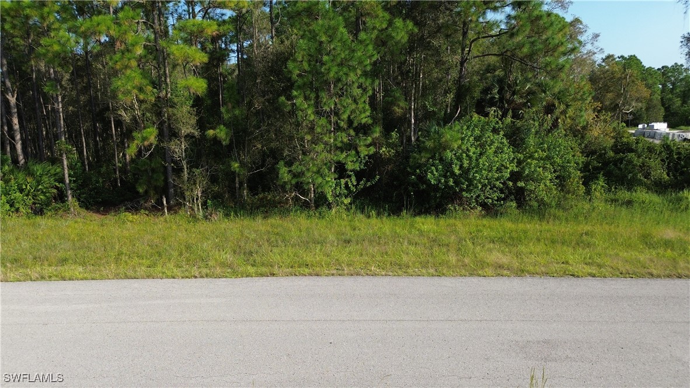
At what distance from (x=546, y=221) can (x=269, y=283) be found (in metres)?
7.53

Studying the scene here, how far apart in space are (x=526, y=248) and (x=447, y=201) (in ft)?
15.6

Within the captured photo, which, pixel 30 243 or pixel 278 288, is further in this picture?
pixel 30 243

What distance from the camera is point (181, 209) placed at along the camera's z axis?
13648 millimetres

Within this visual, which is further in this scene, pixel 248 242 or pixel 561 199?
pixel 561 199

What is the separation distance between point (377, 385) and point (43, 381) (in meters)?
2.66

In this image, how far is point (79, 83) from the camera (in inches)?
861

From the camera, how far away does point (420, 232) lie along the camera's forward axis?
8.91 m

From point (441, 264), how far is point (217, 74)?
11.1 metres

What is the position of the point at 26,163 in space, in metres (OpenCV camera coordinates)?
(-11.15, -1.05, 14.84)

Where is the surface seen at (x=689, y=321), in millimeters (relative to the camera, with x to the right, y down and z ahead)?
(3602, 1329, 4434)

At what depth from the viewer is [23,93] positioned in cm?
2398

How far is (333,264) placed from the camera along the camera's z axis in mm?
6383

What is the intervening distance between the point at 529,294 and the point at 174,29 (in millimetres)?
11681

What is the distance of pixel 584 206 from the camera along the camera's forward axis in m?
11.3

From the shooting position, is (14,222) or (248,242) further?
(14,222)

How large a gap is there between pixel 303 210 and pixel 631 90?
3805cm

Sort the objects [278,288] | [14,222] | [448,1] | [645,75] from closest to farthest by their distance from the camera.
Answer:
1. [278,288]
2. [14,222]
3. [448,1]
4. [645,75]

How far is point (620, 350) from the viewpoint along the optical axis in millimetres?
3818

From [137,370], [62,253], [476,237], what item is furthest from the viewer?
[476,237]

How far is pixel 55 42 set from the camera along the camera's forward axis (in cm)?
1238

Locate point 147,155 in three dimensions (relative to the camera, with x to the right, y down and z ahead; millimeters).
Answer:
(-6178, -1217, 13281)

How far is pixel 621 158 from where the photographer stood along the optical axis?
14242 millimetres
